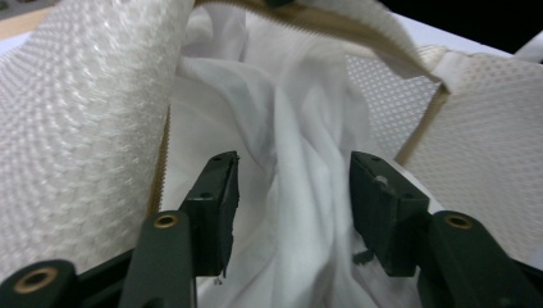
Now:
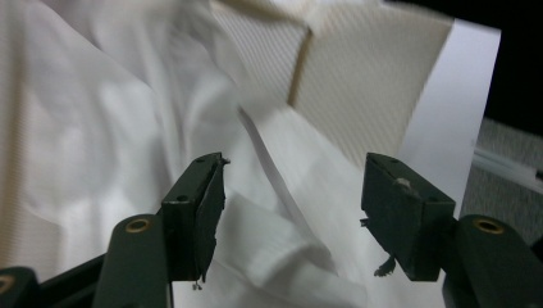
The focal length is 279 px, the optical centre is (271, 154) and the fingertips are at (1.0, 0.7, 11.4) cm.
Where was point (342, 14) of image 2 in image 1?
[488, 69]
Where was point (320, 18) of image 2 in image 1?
[457, 71]
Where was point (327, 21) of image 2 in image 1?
[466, 75]
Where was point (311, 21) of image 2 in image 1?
[446, 74]
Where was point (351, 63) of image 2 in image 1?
[486, 124]
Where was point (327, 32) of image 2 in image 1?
[465, 88]
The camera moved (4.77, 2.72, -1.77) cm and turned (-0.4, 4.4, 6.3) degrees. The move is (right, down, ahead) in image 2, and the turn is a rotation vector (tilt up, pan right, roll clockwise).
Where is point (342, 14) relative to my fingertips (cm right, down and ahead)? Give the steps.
Same point in image 1: (488, 69)
Lens distortion: small
Corrected for the turn = (488, 69) rotated by (0.4, -4.4, -6.3) degrees = (446, 50)
Shift in x = 446 − 342 = 104 px
Pixels from centre = 446 − 271 = 175 px
Depth = (focal length × move right − pixels from centre × move ahead) ÷ shift = (279 × 4.77 − 175 × (-1.77)) ÷ 104 = (1330.83 − (-309.75)) ÷ 104 = 1640.58 ÷ 104 = 15.8 cm
Right of the camera = (x − centre x) × depth ÷ focal length = (342 − 271) × 15.8 ÷ 279 = 4.0 cm
Down from the camera = (y − centre y) × depth ÷ focal length = (14 − 154) × 15.8 ÷ 279 = -7.9 cm
Offset = (right, down, depth) − fingertips = (4.0, -7.9, 15.8) − (1.0, 0.7, 11.4) = (3.0, -8.6, 4.4) cm
Would closing now pinch that exact spot? no
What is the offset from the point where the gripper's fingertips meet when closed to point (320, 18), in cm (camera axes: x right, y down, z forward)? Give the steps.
Same point in image 1: (457, 71)
Lens distortion: small
Corrected for the turn = (457, 71) rotated by (0.4, -4.4, -6.3) degrees = (418, 55)
Shift in x = 418 − 320 = 98 px
Pixels from centre = 418 − 271 = 147 px
Depth = (focal length × move right − pixels from centre × move ahead) ÷ shift = (279 × 4.77 − 147 × (-1.77)) ÷ 98 = (1330.83 − (-260.19)) ÷ 98 = 1591.02 ÷ 98 = 16.2 cm
Right of the camera = (x − centre x) × depth ÷ focal length = (320 − 271) × 16.2 ÷ 279 = 2.8 cm
Down from the camera = (y − centre y) × depth ÷ focal length = (18 − 154) × 16.2 ÷ 279 = -7.9 cm
Offset = (right, down, depth) − fingertips = (2.8, -7.9, 16.2) − (1.0, 0.7, 11.4) = (1.8, -8.6, 4.8) cm
Would closing now pinch that exact spot? no
